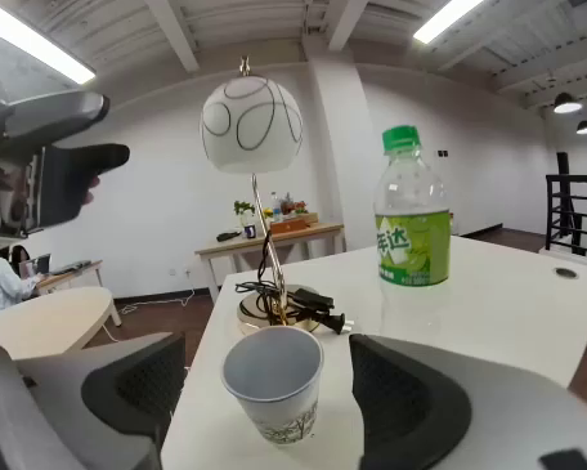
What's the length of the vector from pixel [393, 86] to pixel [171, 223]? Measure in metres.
~3.56 meters
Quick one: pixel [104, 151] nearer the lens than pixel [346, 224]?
yep
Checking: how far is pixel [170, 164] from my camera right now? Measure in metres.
~1.95 meters
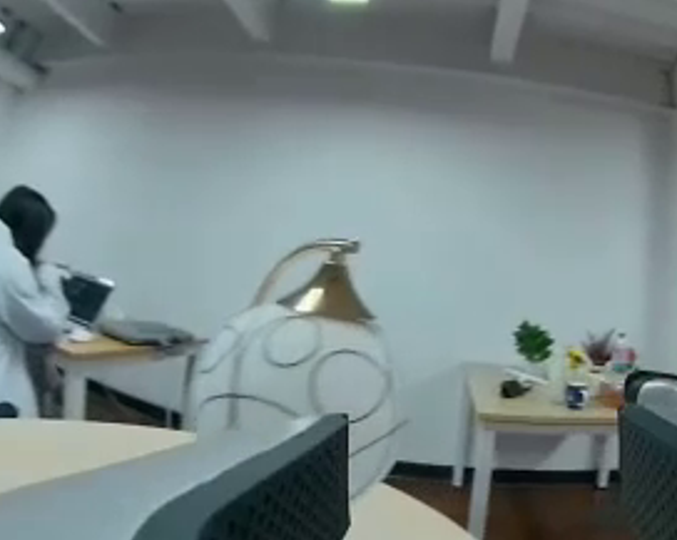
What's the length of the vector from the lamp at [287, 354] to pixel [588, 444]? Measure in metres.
~2.56 meters
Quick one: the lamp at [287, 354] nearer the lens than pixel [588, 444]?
yep
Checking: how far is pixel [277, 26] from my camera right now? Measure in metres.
~2.57 meters
